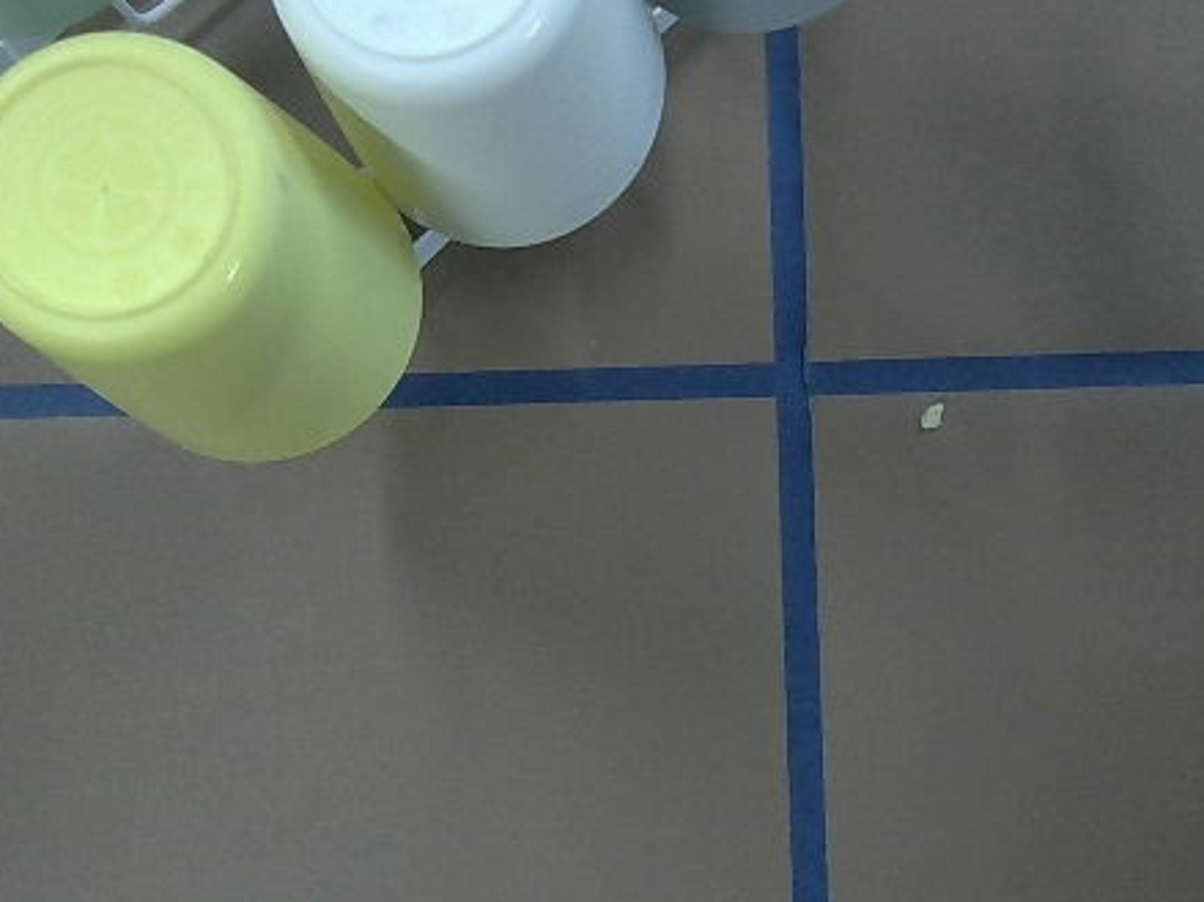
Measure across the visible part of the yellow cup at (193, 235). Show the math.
True span ≈ 5.7 cm
Opposite edges: (85, 379), (284, 114)
Apparent span = √((284 − 85)² + (379 − 114)²) = 331 px
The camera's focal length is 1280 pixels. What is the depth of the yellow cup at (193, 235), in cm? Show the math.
Distance from the camera = focal length × true span ÷ apparent span = 1280 × 5.7 ÷ 331 = 22.0 cm
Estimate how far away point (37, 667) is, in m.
0.362
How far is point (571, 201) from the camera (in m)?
0.276
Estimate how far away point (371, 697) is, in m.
0.359
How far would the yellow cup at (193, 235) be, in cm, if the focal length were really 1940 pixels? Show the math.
Distance from the camera = focal length × true span ÷ apparent span = 1940 × 5.7 ÷ 331 = 33.4 cm
